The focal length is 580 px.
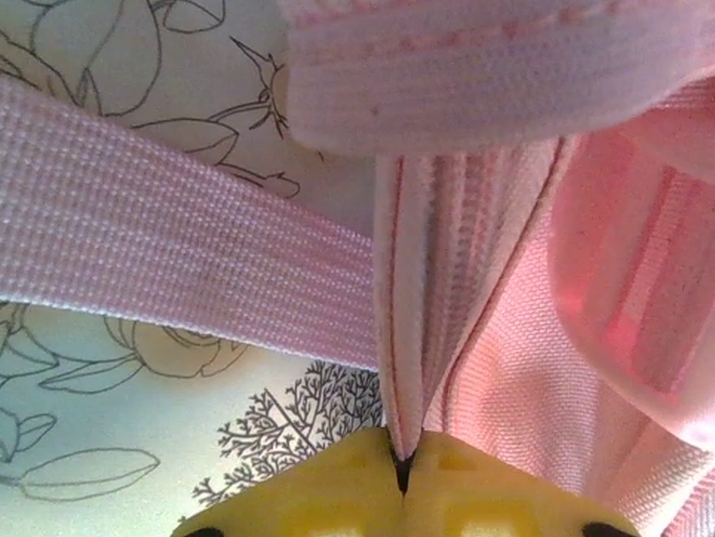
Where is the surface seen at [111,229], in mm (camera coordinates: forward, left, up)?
(83, 34, 6)

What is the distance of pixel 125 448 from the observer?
0.09 meters

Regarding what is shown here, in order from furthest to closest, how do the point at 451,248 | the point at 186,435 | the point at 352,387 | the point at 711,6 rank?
1. the point at 352,387
2. the point at 186,435
3. the point at 451,248
4. the point at 711,6

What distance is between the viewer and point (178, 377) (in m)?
0.10

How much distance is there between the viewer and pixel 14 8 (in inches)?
2.70

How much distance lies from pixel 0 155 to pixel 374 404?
89mm

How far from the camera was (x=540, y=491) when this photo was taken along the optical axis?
7.0 centimetres

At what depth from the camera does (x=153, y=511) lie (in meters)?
0.10

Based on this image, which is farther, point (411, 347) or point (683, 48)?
point (411, 347)

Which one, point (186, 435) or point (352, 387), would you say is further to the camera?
point (352, 387)

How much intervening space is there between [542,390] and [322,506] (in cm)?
6.8

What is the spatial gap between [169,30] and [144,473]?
7.0cm

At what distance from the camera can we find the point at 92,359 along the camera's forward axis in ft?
0.28

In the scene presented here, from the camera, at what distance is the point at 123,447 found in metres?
0.09

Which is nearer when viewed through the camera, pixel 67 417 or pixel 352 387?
pixel 67 417

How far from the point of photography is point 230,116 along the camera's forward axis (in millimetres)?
90

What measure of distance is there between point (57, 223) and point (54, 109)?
0.01 meters

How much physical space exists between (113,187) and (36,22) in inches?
0.86

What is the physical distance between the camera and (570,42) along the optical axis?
0.06 meters

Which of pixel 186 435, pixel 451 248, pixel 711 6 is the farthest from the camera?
pixel 186 435

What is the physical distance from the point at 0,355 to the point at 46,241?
0.64 inches

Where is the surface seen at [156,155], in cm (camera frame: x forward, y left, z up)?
(8.3, 2.8, 1.6)

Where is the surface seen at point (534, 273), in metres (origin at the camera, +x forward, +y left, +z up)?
(0.113, -0.035, -0.001)
